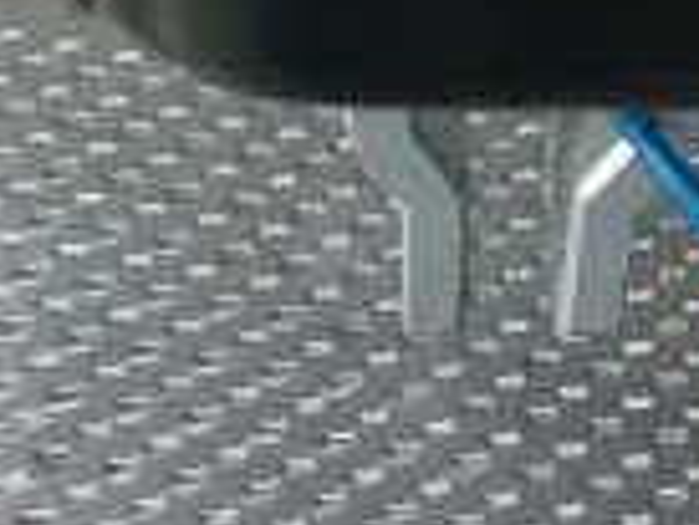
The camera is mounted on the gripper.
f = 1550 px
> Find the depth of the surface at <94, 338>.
Maybe 470 millimeters.
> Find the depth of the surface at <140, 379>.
Maybe 465 millimeters.
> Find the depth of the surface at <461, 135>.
Maybe 527 millimeters.
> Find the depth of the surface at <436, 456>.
Maybe 460 millimeters.
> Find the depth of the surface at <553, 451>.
Maybe 466 millimeters.
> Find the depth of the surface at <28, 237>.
Maybe 487 millimeters.
